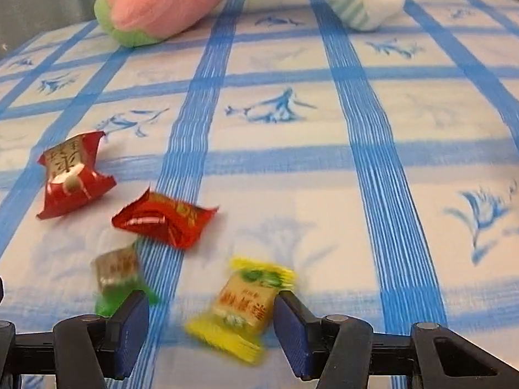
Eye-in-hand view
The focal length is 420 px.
Question: Does the red packet located at <157, 216> measure narrower than 0.97 cm?
Answer: No.

Question: what sideways direction should the red packet located at <157, 216> move in to be centred in the image horizontally?
Answer: Right.

